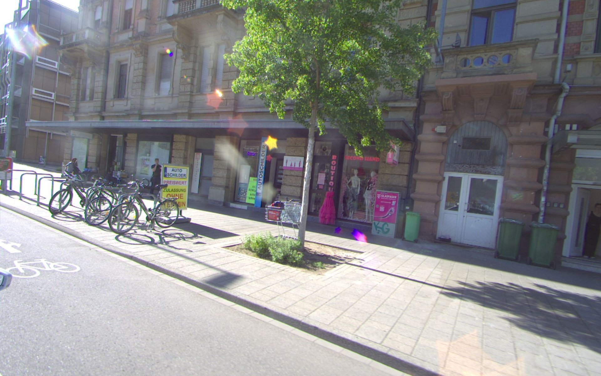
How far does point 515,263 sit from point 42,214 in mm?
12405

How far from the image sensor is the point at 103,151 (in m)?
19.8

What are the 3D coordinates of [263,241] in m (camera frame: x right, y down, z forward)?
(-0.80, 0.90, 6.40)

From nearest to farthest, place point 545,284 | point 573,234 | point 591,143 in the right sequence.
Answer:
point 545,284 → point 591,143 → point 573,234

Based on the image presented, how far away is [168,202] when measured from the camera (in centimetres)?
765

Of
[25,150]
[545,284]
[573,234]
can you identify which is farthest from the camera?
[25,150]

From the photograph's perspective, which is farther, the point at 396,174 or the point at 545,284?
the point at 396,174

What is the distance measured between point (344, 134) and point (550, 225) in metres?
5.47

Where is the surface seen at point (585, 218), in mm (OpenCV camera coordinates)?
(8490, 627, 9233)

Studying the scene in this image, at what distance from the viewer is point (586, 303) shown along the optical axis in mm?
5156

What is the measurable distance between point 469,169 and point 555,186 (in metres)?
2.12

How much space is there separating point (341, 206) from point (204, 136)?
7.50 m

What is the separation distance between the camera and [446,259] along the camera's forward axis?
7.46 meters

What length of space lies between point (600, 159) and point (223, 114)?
13.4m

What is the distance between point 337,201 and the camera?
11.7 meters

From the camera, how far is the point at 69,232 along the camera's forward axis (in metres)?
6.68

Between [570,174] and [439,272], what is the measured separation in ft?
17.4

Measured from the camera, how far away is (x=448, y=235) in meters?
9.60

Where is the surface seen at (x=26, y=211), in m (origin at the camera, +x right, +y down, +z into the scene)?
(-7.47, 0.41, 8.37)

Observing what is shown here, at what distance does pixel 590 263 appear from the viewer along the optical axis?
27.0 ft

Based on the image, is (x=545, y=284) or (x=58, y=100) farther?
(x=58, y=100)

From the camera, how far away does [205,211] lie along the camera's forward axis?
1174cm
